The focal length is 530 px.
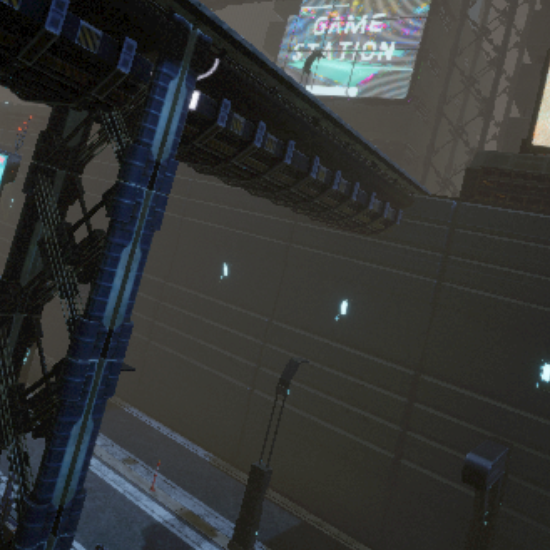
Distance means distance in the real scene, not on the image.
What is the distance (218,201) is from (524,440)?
47.2 feet

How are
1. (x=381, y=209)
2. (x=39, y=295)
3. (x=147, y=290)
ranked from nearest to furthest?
(x=39, y=295) < (x=381, y=209) < (x=147, y=290)

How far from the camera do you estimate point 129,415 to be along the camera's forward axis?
2425 centimetres

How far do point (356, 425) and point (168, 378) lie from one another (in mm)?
9018

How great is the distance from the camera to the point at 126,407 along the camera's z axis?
25.1m

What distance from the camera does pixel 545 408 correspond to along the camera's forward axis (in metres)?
17.6

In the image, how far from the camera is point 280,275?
882 inches

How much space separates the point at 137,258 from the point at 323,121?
6.60 meters

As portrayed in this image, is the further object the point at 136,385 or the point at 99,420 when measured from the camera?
the point at 136,385

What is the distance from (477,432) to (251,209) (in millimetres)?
11697

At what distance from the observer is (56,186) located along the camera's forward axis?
34.1 feet

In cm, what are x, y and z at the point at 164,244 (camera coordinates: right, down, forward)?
(-546, -157, 2573)

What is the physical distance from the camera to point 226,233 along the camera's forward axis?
23.7 m

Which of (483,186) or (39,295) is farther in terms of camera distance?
(483,186)

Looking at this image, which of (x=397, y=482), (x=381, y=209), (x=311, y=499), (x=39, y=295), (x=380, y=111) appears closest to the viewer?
(x=39, y=295)

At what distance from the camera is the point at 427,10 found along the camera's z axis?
30887mm

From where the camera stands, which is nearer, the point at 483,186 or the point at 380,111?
the point at 483,186

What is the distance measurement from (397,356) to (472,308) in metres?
3.07

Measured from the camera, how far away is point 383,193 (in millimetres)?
17681

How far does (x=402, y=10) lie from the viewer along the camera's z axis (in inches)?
1245

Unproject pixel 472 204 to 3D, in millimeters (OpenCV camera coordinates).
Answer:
(6579, -2516, 18759)

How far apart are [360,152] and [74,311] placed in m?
10.2

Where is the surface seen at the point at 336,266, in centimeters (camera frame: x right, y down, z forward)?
(226, -46, 2097)
